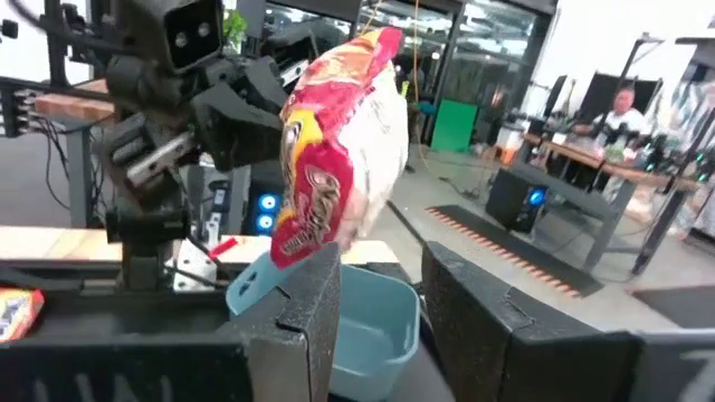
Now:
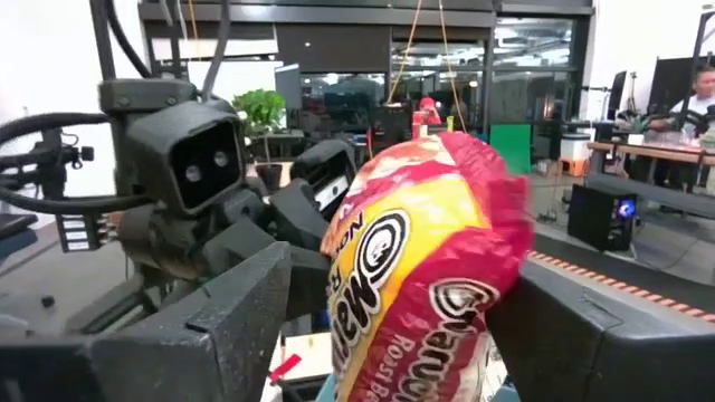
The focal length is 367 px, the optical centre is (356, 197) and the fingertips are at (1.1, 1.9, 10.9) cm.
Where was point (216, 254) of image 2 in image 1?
[200, 108]
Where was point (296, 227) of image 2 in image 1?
[262, 96]
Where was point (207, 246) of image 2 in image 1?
[192, 101]
